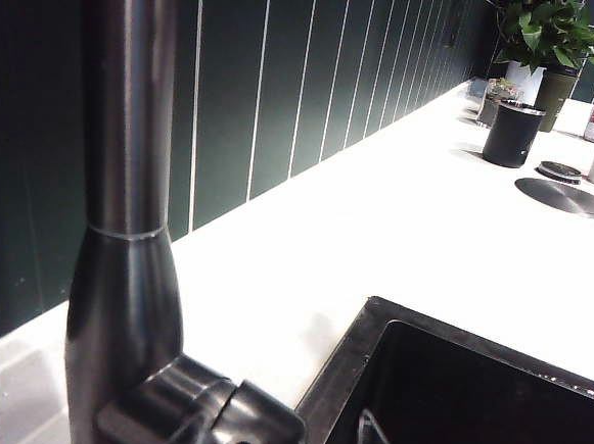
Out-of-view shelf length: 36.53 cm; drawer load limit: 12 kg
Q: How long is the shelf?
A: 36.53 cm
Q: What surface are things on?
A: A white countertop
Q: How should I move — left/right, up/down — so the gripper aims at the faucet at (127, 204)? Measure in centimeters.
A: left 5.1 cm, then up 2.3 cm
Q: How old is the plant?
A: The photo can't show how old the plant is.
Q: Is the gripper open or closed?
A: I can't tell, because the gripper's fingers aren't clearly visible.
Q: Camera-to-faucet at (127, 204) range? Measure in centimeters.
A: about 13.9 cm
